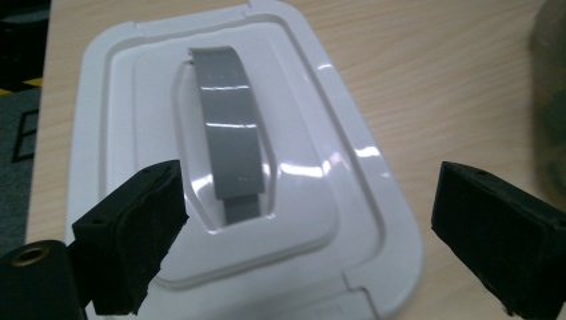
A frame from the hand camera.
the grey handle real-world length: 9.4 centimeters
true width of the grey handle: 2.5 centimeters
